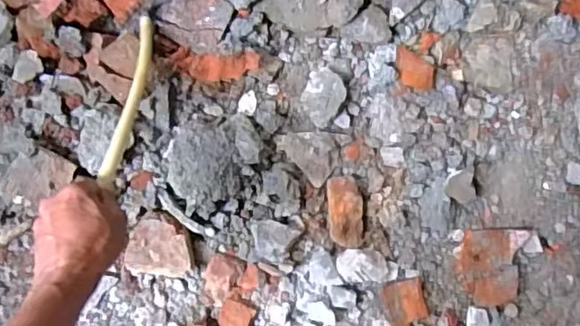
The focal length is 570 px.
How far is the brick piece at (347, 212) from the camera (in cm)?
82.5
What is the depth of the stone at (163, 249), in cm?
79.3
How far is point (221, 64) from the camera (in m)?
0.804
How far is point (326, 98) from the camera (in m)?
0.829
